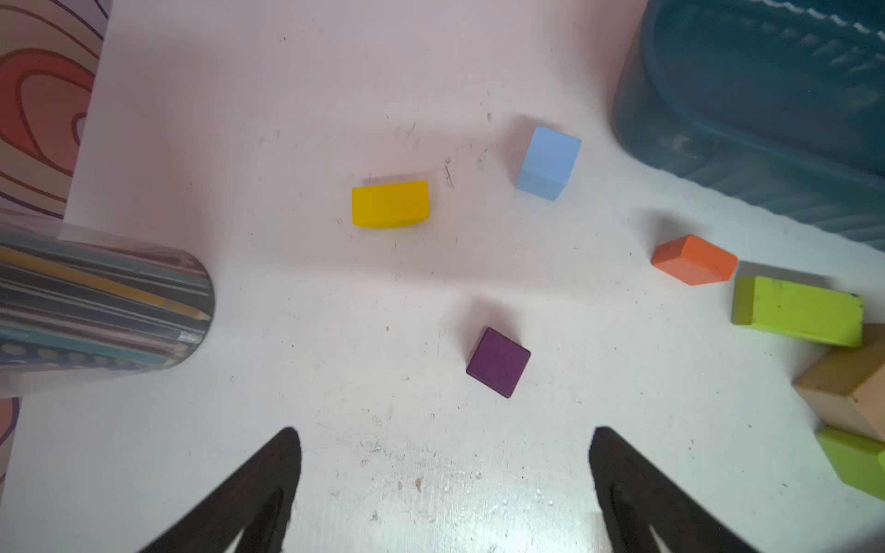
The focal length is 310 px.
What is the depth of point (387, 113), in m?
0.236
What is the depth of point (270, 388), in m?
0.216
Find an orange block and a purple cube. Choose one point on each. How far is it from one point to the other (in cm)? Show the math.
Orange block: at (687, 258), depth ≈ 17.9 cm
Purple cube: at (499, 360), depth ≈ 18.0 cm
Difference in the image plane ≈ 12.2 cm
Depth difference = 18.0 - 17.9 = 0.1 cm
Straight-line distance = √(difference in the image plane² + depth difference²) = √(12.2² + 0.1²) = 12.2 cm
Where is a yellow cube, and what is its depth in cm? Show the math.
Location: (388, 206)
Opposite edges: (352, 209), (428, 201)
Apparent span = √((428 - 352)² + (209 - 201)²) = 76 px
True span ≈ 5.3 cm
Distance from the camera = focal length × true span / apparent span = 310 × 5.3 / 76 = 21.6 cm
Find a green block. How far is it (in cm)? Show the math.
Location: (803, 312)
Opposite edges: (793, 337), (804, 285)
Apparent span = √((804 - 793)² + (337 - 285)²) = 53 px
True span ≈ 3.0 cm
Distance from the camera = focal length × true span / apparent span = 310 × 3.0 / 53 = 17.5 cm
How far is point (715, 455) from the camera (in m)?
0.190
